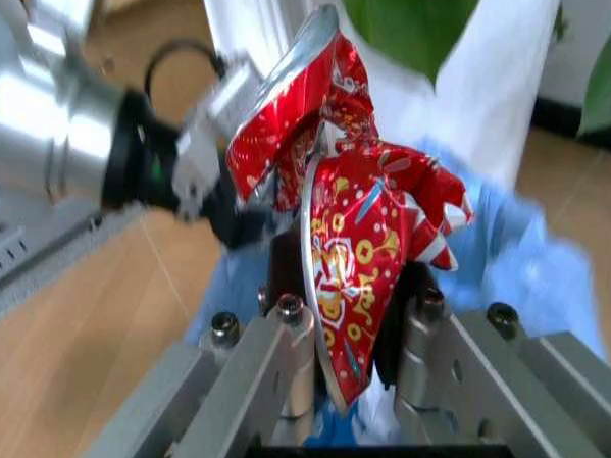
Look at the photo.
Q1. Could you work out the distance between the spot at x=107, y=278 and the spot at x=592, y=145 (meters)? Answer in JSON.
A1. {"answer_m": 1.134}

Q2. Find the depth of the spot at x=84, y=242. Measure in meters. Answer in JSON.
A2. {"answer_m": 0.922}

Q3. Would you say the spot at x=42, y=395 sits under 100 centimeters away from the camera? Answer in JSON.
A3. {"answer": true}

